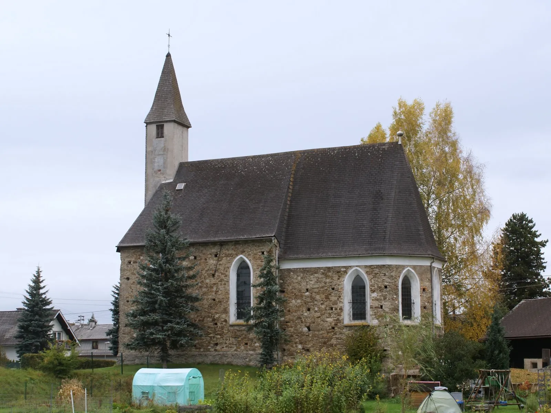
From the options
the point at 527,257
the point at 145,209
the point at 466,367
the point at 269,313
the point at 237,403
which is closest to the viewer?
the point at 237,403

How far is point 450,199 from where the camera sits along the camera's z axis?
3888 cm

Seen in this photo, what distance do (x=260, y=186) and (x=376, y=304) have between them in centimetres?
856

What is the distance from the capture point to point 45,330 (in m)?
45.0

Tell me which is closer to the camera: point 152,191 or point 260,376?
point 260,376

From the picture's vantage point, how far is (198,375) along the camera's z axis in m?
25.7

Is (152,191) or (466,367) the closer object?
(466,367)

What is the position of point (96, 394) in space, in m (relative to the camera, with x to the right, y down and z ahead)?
(-6.97, 7.33, 28.14)

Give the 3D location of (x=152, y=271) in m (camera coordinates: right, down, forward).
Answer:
(-5.47, 2.87, 32.12)

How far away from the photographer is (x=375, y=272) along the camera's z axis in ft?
101

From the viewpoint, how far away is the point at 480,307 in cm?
3706

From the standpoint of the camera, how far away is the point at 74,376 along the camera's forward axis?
3067 centimetres

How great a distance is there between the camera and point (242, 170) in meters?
36.8

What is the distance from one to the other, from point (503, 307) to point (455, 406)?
2392 centimetres

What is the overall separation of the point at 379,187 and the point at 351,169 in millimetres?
1976

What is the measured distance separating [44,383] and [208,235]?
381 inches

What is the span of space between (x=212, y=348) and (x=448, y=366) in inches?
450

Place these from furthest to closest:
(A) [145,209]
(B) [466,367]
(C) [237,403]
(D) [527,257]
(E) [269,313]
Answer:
(D) [527,257]
(A) [145,209]
(E) [269,313]
(B) [466,367]
(C) [237,403]

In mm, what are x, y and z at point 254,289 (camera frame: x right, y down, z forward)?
(-954, 3733, 32562)

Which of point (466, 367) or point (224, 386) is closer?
point (224, 386)

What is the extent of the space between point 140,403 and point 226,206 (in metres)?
13.1

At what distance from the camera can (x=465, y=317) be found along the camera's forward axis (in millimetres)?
38062

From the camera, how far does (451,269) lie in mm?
38281
